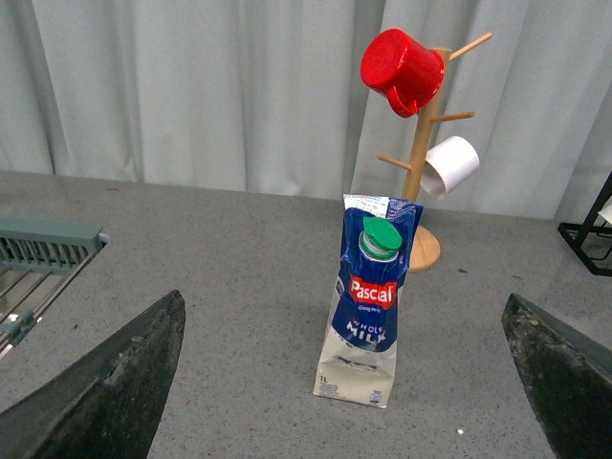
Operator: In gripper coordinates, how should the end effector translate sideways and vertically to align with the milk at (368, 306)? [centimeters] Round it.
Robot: Right 4 cm / down 12 cm.
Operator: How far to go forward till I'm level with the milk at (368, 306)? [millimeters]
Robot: 139 mm.
